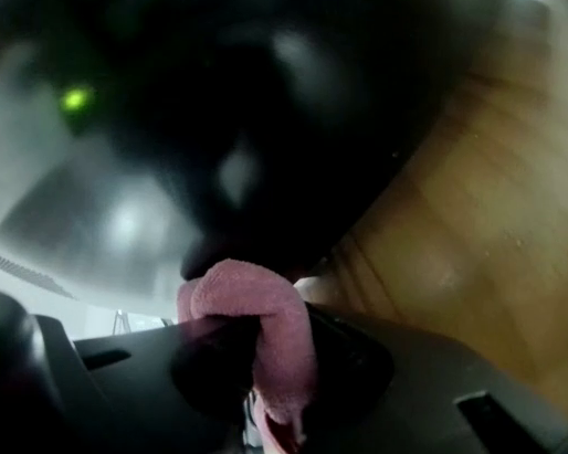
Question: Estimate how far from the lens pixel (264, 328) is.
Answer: 8.5 cm

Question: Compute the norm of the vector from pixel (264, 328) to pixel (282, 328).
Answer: 1.1 cm

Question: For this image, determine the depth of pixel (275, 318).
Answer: 8.3 cm

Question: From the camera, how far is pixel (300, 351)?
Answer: 7.8 cm

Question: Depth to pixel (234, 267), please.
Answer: 8.8 cm

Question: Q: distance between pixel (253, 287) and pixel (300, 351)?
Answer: 4.4 cm

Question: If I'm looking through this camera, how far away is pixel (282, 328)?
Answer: 8.1 cm

